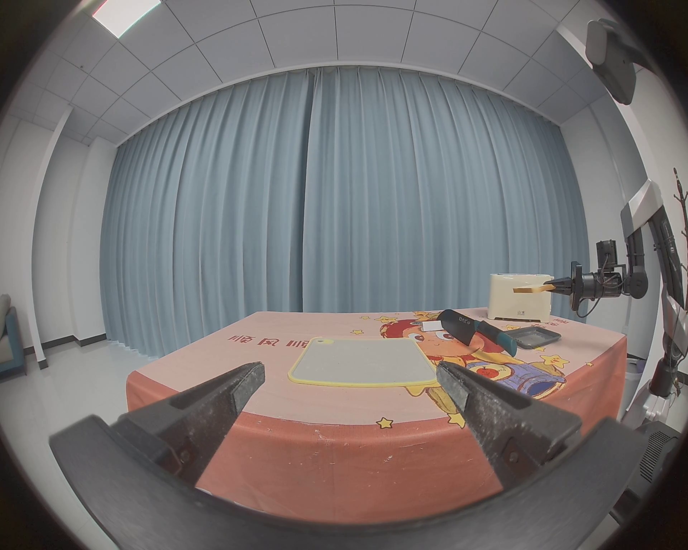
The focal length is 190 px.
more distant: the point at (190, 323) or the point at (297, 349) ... point at (190, 323)
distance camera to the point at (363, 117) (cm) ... 118.3
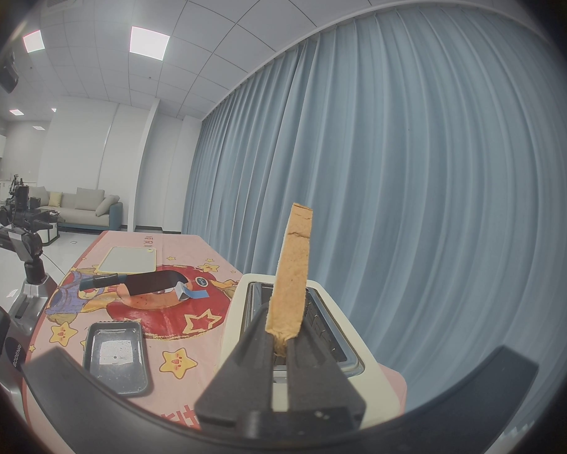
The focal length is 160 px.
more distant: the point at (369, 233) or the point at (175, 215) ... point at (175, 215)
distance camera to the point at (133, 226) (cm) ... 251.3
